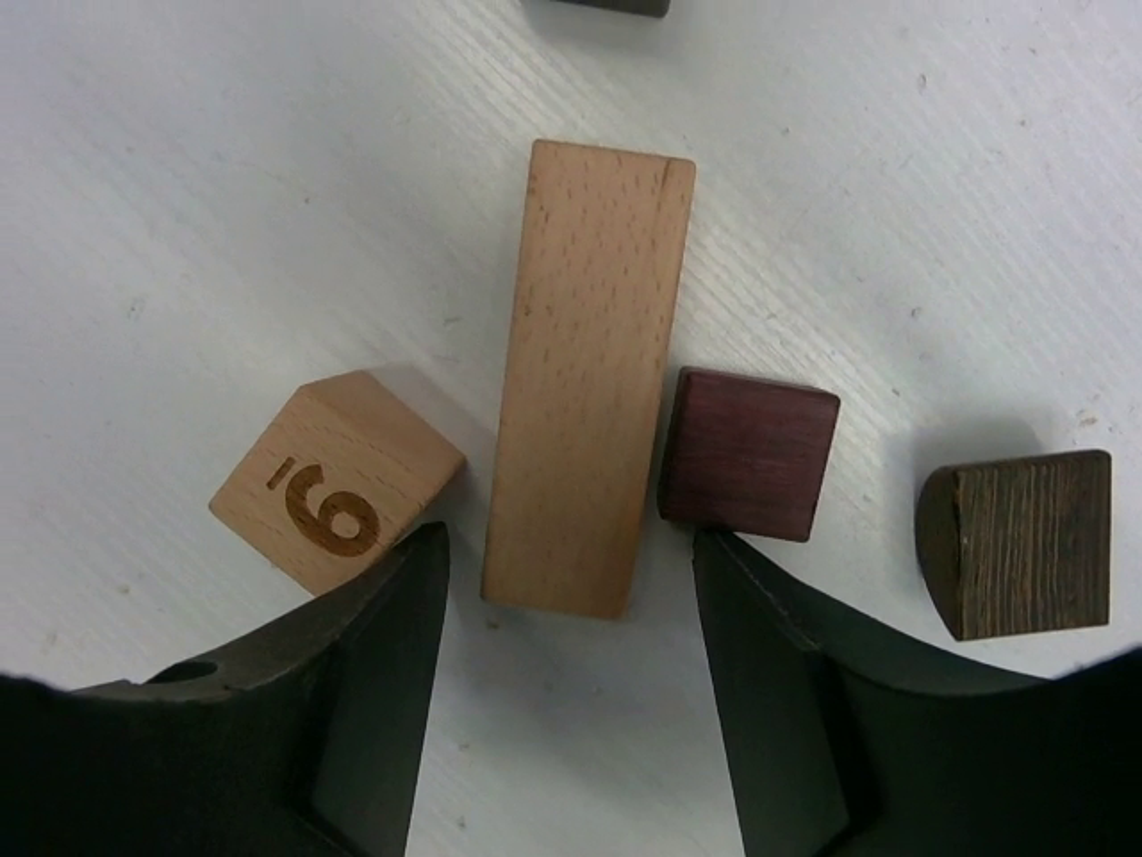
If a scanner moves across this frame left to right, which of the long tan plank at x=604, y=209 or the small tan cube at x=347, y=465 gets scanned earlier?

the small tan cube

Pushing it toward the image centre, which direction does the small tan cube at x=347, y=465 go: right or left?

right

